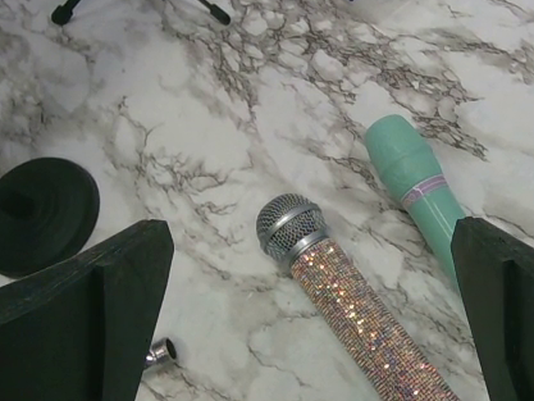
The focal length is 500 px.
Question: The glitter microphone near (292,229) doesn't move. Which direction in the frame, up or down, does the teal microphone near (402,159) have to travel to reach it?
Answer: Down.

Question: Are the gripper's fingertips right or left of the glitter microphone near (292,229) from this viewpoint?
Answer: Right.

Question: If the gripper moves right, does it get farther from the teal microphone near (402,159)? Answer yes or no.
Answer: No.

